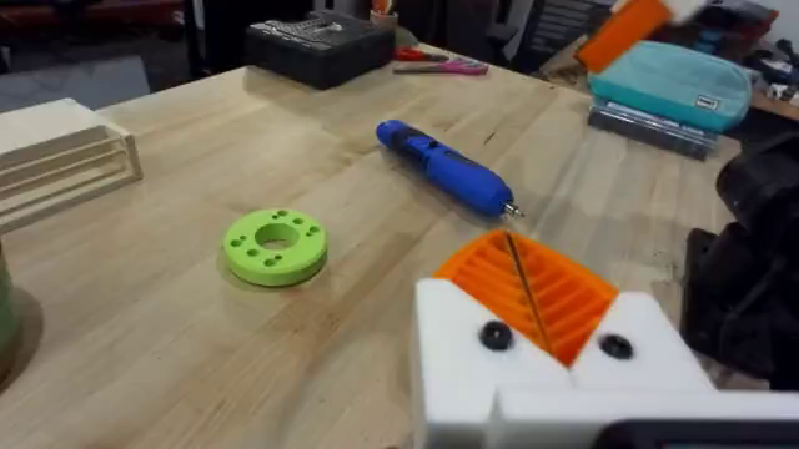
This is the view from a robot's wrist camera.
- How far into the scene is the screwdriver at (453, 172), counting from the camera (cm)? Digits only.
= 50
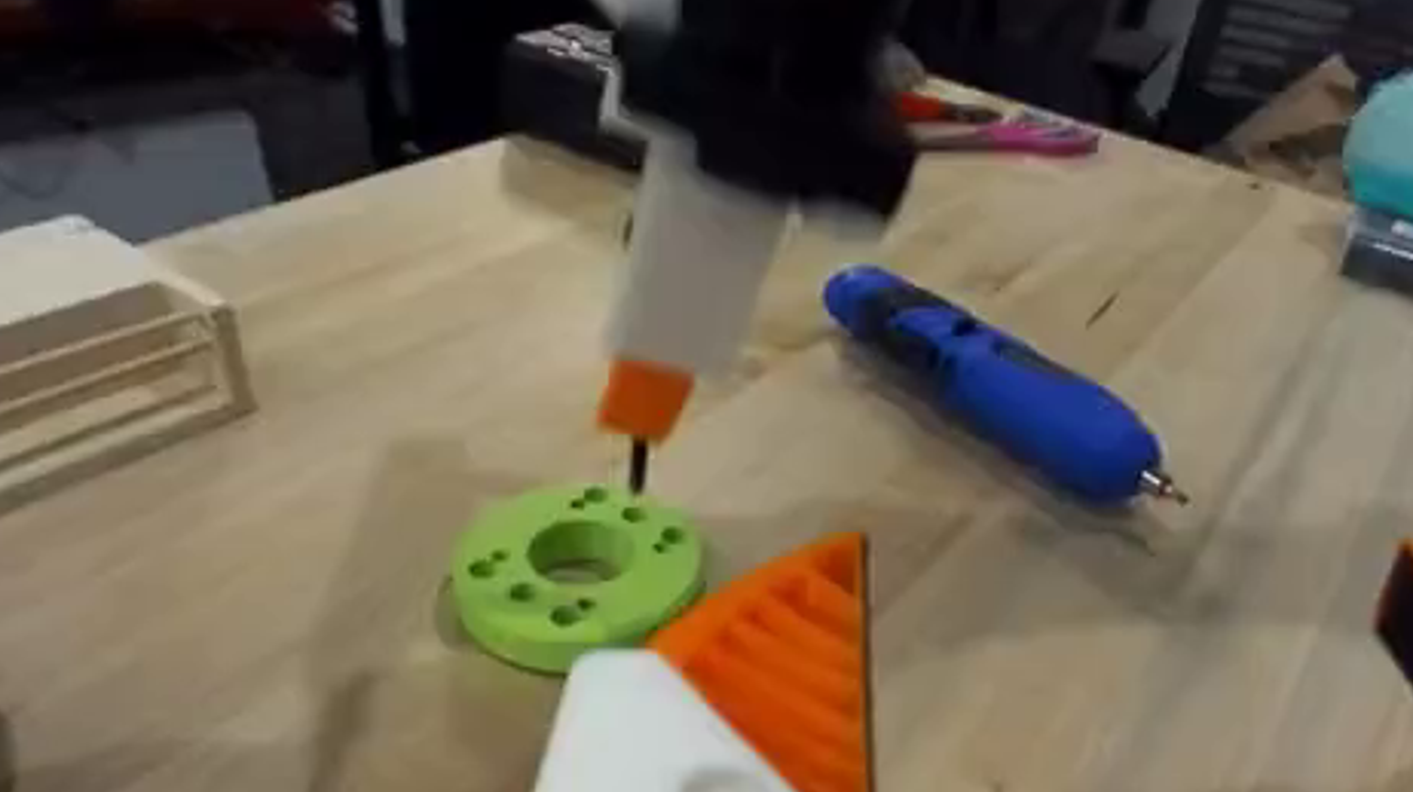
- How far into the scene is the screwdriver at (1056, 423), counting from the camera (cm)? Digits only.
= 49
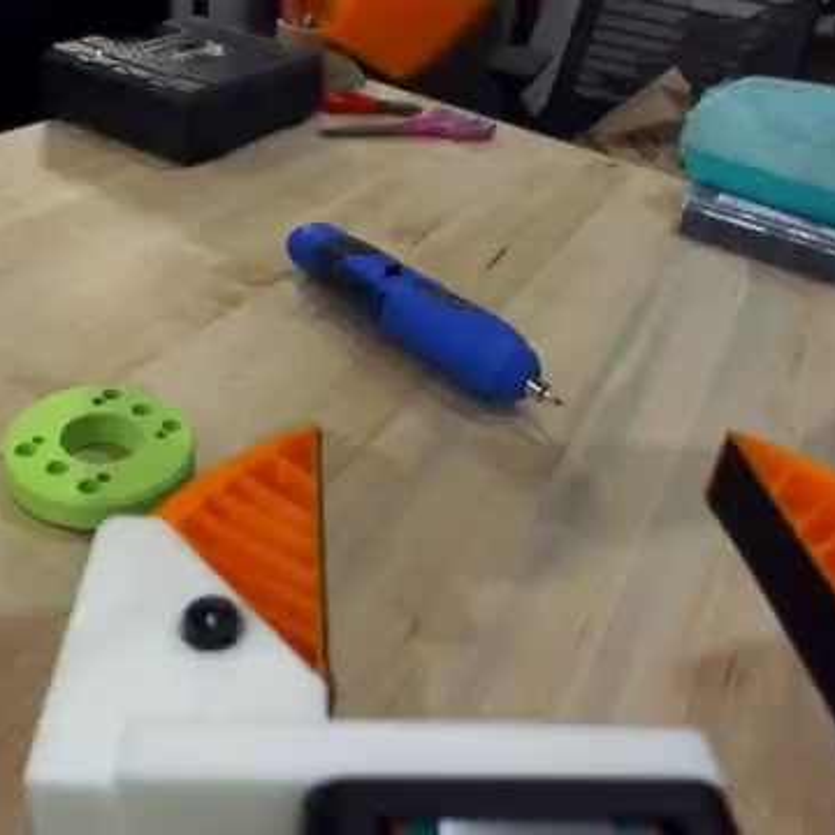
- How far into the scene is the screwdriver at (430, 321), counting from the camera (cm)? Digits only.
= 50
